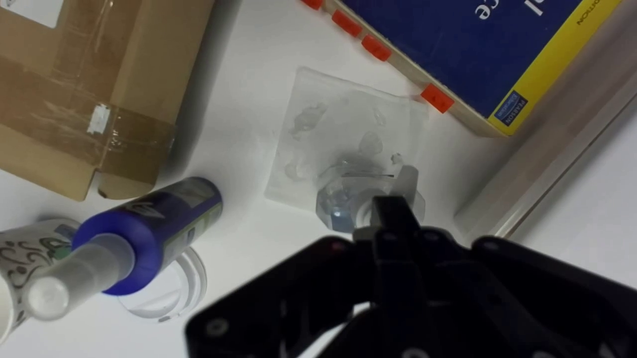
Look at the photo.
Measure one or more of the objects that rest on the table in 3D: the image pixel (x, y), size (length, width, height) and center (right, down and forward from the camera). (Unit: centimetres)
- blue spray bottle: [119, 250]; [4.6, 4.2, 18.4]; [-10.7, 3.1, 24.5] cm

